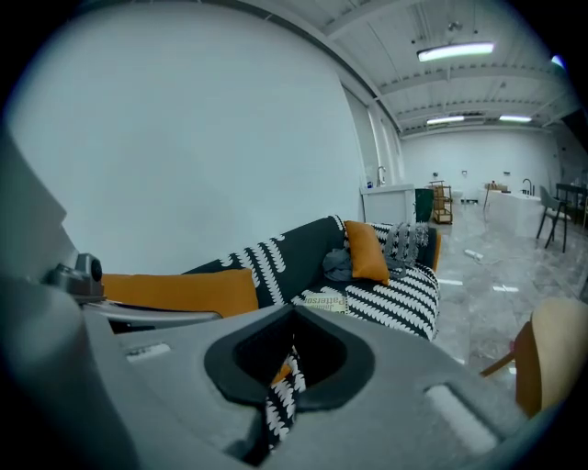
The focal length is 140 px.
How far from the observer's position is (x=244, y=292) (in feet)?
1.28

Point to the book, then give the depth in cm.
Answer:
(323,302), 48.4 cm

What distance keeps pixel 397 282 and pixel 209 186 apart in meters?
0.87

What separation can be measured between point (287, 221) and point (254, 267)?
0.30 meters

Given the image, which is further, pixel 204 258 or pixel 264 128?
pixel 264 128

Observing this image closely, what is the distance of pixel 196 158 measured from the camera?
42.1 cm

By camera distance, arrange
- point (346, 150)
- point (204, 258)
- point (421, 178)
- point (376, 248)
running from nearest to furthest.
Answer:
point (204, 258) → point (376, 248) → point (346, 150) → point (421, 178)

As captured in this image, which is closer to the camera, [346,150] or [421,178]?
[346,150]

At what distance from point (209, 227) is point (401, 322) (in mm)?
751

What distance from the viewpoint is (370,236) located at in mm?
630

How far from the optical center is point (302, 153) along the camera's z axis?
2.534ft

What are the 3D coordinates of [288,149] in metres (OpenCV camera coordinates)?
(-0.048, -0.490, 0.698)

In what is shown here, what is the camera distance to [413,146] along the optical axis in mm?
3442

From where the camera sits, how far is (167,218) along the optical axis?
0.38 m

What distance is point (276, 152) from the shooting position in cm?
65.2

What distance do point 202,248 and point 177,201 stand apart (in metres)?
0.20

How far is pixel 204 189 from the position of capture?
0.46 meters

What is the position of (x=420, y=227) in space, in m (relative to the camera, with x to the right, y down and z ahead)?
(0.643, -0.051, 0.583)
